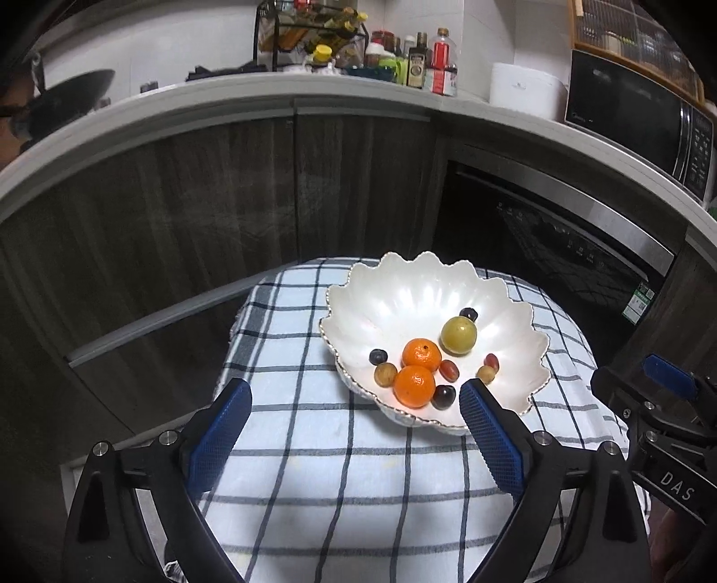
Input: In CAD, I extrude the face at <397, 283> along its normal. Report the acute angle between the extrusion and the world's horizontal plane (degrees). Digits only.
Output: 41
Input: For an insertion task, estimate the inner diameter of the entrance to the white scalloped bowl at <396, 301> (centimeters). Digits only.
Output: 27.2
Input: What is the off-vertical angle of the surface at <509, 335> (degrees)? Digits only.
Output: 36
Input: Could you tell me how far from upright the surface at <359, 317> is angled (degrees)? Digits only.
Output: 48
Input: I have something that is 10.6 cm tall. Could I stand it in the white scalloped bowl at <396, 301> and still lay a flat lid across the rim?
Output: no
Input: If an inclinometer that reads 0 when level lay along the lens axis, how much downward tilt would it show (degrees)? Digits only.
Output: 38
